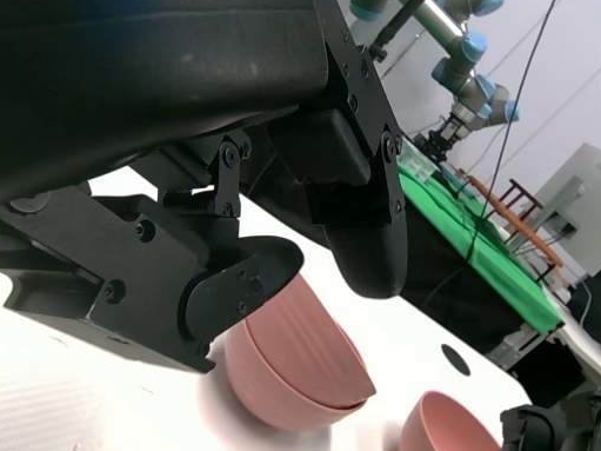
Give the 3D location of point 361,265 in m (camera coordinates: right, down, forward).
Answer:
(0.019, 0.012, 0.141)

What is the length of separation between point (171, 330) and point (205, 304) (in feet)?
0.04

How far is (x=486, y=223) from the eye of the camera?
55.53 inches

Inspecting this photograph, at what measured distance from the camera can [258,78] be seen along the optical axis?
2.87 inches

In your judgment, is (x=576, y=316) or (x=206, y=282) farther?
(x=576, y=316)

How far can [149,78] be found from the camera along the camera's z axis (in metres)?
0.06

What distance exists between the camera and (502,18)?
191.2 centimetres

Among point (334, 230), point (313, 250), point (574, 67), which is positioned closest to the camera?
point (334, 230)

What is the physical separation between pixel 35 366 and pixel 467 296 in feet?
3.34

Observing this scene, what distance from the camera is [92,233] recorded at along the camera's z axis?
3.37 inches

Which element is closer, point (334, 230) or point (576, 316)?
point (334, 230)

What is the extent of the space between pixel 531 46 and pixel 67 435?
2226 mm

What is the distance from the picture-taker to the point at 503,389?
0.72 m

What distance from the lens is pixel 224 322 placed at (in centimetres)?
11.8

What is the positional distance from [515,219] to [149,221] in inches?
50.04

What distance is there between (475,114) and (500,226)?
36.5 cm

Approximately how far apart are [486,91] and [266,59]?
4.794ft

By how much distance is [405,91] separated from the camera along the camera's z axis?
2000mm

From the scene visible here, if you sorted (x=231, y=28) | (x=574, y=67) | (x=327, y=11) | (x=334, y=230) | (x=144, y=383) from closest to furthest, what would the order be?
(x=231, y=28), (x=327, y=11), (x=334, y=230), (x=144, y=383), (x=574, y=67)

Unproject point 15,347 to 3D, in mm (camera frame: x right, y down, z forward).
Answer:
(-152, 65, 262)

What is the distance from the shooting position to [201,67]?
64 millimetres

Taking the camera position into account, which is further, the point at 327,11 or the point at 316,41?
the point at 327,11

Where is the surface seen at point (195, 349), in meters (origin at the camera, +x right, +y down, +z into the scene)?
(-0.024, 0.028, 0.110)
